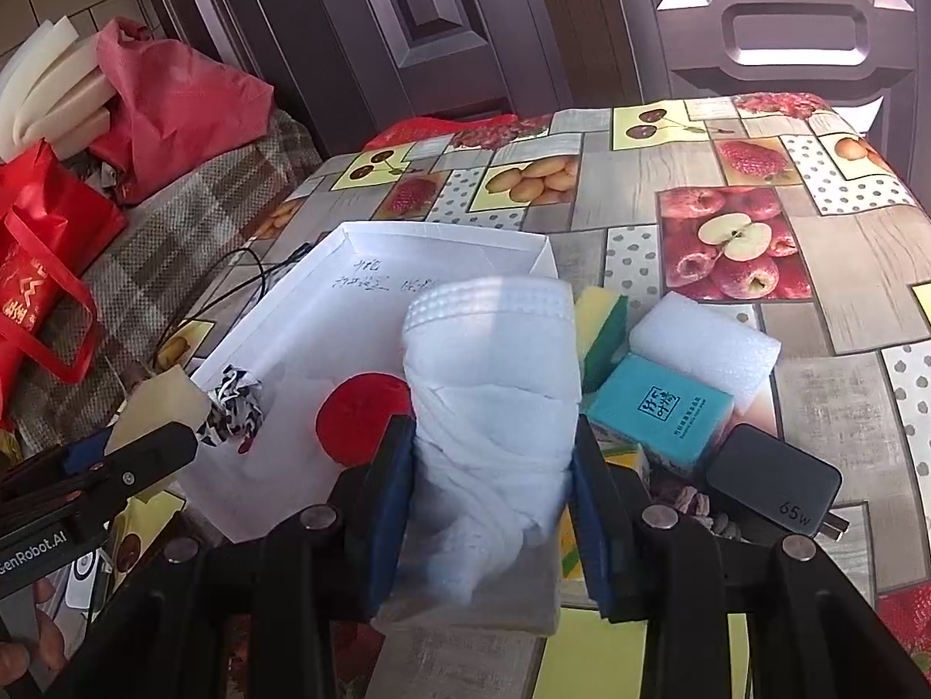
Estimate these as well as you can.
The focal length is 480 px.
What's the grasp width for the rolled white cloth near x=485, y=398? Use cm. 3.5 centimeters
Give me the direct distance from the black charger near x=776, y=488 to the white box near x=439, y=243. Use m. 0.351 meters
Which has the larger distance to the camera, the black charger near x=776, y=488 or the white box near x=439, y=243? the white box
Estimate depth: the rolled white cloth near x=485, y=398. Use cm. 9.8 centimeters
